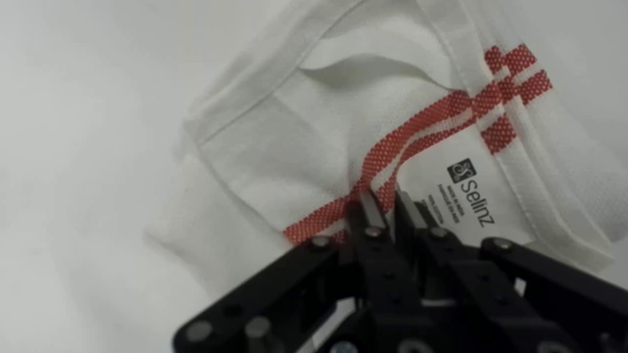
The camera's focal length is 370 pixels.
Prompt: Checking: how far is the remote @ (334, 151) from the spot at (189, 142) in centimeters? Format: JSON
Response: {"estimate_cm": null}

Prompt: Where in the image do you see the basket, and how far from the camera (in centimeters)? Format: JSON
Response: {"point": null, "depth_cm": null}

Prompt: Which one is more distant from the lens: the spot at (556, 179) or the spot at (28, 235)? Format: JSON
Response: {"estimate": "spot at (28, 235)"}

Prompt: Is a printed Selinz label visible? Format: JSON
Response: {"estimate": true}

